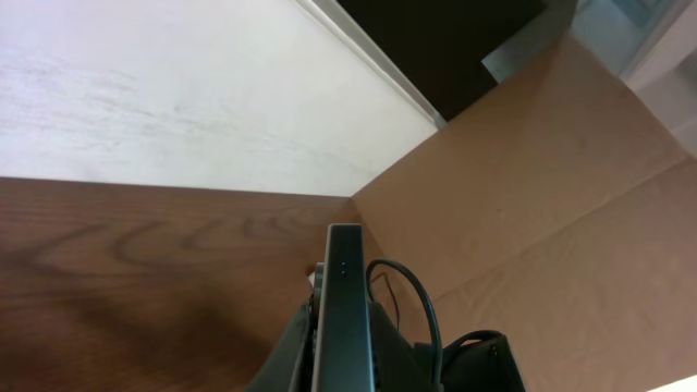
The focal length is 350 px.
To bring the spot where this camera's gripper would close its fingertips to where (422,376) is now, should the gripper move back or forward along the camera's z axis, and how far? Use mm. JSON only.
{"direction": "back", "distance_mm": 36}

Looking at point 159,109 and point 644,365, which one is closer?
point 159,109

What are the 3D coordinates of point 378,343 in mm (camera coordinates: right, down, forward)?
(5, 29, 70)

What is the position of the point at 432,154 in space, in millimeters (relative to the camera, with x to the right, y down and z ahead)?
(245, -129, 1068)

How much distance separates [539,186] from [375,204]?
1.571 feet

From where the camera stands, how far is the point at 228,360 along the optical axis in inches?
18.72

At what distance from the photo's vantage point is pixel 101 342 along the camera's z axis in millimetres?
370

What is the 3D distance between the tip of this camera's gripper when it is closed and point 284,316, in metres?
0.561

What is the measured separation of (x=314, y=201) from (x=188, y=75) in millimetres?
589

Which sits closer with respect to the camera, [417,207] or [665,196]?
[665,196]

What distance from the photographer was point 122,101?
387mm

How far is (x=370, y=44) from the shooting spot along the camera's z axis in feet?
1.938

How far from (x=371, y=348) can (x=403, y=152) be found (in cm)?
104.4

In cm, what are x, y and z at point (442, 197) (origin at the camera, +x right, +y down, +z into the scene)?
(26.9, 0.2, 104.7)

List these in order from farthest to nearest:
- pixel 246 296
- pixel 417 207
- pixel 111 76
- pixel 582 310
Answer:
1. pixel 417 207
2. pixel 582 310
3. pixel 246 296
4. pixel 111 76

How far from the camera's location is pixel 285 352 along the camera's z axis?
0.067 m

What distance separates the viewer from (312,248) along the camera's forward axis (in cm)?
81.8

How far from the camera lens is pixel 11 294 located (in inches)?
13.18

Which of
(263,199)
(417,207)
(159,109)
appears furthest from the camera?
(417,207)

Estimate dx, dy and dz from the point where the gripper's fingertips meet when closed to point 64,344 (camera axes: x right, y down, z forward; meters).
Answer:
(-0.281, 0.111, 0.248)

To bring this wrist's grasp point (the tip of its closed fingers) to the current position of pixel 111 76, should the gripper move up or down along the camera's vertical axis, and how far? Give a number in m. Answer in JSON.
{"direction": "up", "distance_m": 0.156}

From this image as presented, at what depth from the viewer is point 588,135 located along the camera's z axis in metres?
0.867

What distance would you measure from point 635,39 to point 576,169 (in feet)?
6.883

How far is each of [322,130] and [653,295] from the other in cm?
83.0

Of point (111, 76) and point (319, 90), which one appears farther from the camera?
point (319, 90)

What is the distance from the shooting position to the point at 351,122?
2.396 feet

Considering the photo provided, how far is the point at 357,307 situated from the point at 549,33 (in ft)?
3.787
